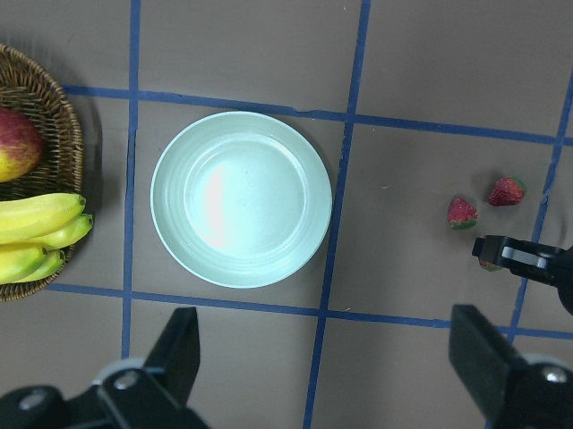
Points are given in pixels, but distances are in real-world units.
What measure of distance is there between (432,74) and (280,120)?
0.171 metres

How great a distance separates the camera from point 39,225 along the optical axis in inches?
15.31

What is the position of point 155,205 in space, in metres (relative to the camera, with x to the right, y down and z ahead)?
(-0.149, -0.009, 0.453)

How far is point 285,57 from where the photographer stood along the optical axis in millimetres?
445

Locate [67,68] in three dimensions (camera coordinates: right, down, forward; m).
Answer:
(-0.240, -0.154, 0.444)

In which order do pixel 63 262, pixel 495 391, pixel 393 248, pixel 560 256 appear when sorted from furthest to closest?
pixel 393 248
pixel 63 262
pixel 560 256
pixel 495 391

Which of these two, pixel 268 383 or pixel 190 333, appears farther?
pixel 268 383

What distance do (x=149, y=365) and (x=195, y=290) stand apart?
405mm

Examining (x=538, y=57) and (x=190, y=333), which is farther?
(x=538, y=57)

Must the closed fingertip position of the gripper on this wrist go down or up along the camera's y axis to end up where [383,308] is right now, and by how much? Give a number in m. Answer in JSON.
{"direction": "down", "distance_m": 0.078}

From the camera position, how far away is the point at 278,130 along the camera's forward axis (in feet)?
1.455

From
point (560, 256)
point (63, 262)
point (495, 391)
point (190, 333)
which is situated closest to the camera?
point (495, 391)

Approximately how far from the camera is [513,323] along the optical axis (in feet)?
1.706

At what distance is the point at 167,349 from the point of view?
0.115 m

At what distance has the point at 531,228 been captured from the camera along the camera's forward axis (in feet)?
1.617

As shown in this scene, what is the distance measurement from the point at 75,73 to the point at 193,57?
0.127 m

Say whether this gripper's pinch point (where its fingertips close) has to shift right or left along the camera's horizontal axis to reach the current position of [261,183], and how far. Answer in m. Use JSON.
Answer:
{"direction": "left", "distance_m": 0.047}

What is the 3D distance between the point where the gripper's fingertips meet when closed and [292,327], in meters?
0.371

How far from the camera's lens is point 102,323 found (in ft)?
1.677

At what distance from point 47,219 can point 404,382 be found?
0.451 metres

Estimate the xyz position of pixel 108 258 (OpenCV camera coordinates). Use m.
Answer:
(-0.217, 0.054, 0.492)

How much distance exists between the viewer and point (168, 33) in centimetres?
43.8

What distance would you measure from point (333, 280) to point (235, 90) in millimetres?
245

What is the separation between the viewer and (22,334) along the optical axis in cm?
51.4

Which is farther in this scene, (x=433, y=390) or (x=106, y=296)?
(x=433, y=390)

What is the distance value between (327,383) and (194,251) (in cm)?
24.1

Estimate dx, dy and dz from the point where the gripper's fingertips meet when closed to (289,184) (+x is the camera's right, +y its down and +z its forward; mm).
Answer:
(-16, -71, 309)
